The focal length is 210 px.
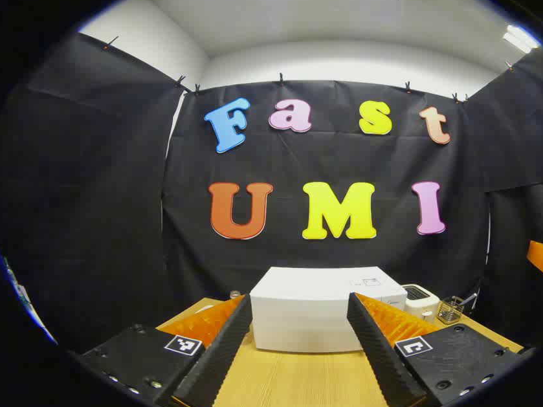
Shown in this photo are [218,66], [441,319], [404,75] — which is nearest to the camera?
[441,319]

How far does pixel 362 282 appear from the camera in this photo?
1.601 ft

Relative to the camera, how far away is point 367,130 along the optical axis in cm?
91.2

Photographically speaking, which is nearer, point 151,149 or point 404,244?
point 404,244

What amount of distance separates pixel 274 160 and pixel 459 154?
1.02 meters

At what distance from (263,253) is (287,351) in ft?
1.63

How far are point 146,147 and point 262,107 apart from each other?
0.64m

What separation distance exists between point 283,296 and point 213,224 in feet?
1.90

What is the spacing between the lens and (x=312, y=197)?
2.986 ft

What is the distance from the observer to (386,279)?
18.95 inches

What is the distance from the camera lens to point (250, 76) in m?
1.09

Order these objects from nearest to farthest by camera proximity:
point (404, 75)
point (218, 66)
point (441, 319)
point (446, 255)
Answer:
point (441, 319) → point (446, 255) → point (404, 75) → point (218, 66)

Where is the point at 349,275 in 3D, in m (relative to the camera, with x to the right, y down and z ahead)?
(0.229, 0.250, 0.561)

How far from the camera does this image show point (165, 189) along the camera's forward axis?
3.018 feet

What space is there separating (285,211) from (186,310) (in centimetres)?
64.6

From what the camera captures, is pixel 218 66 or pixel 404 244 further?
pixel 218 66

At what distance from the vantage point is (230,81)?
1.10 meters

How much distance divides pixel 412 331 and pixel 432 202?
0.97 metres

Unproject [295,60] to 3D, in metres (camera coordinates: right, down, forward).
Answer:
(0.107, -1.097, 1.078)

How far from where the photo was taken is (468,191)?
0.70 meters

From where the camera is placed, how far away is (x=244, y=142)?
3.278 ft

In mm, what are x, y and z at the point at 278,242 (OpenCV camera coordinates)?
(28, 192, 889)

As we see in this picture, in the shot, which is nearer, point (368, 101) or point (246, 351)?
point (246, 351)
